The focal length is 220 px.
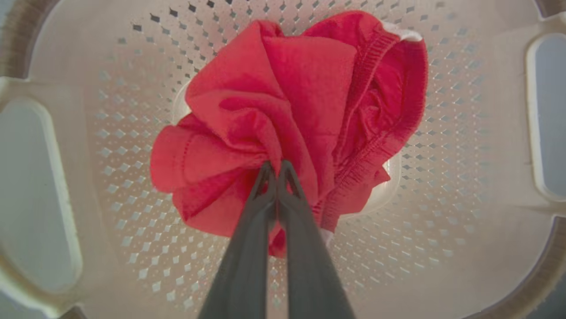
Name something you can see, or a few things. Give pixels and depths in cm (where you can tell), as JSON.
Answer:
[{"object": "basket", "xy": [442, 221], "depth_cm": 20.4}, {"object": "red clothes", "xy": [287, 88]}]

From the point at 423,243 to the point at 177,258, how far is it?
0.22 m

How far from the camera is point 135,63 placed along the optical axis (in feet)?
0.49

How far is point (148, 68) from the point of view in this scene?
162 mm

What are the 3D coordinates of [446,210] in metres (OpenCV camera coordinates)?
(0.161, 0.055, 0.206)

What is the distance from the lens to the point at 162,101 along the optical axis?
0.614ft

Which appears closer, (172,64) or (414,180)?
(172,64)

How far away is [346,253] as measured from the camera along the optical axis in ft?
0.70

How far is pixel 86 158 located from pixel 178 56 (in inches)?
4.04

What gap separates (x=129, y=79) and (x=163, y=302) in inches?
6.16

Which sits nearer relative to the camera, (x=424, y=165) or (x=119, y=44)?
(x=119, y=44)

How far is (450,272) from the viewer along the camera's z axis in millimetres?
165

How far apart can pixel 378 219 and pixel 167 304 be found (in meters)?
0.22

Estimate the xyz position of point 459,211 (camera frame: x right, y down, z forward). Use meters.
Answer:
(0.164, 0.053, 0.195)

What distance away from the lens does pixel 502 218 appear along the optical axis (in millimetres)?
161

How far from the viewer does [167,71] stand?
17.8cm

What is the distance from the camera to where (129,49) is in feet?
0.47

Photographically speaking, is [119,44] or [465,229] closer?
[119,44]
